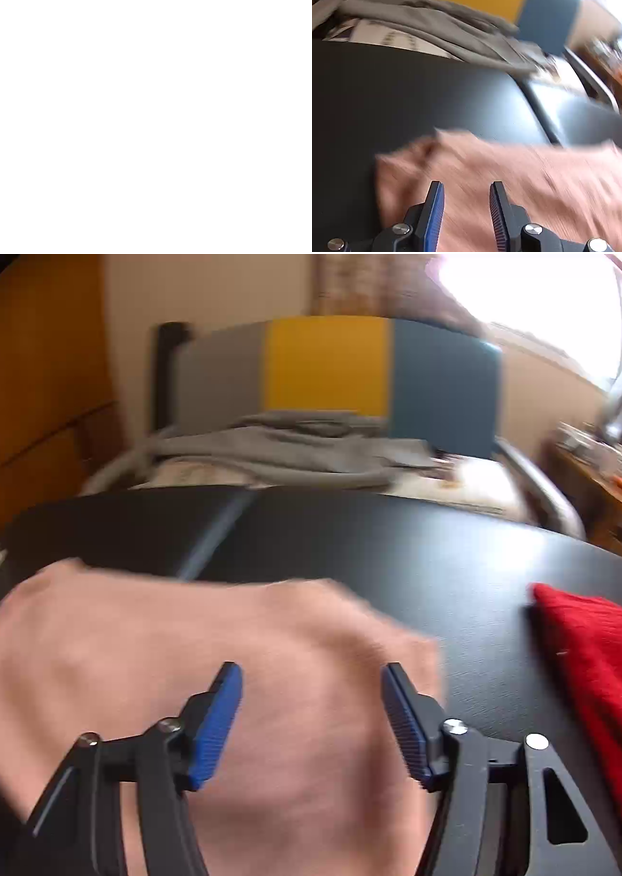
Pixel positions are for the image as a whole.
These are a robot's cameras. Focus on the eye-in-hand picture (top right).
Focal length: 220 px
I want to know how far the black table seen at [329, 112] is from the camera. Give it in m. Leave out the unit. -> 0.229
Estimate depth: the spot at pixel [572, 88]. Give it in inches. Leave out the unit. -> 35.6
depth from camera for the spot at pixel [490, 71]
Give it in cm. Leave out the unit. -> 44.9
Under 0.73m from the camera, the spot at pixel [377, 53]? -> yes
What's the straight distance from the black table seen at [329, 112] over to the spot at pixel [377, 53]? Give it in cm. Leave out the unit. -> 17.1
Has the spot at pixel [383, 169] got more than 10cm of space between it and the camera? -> yes
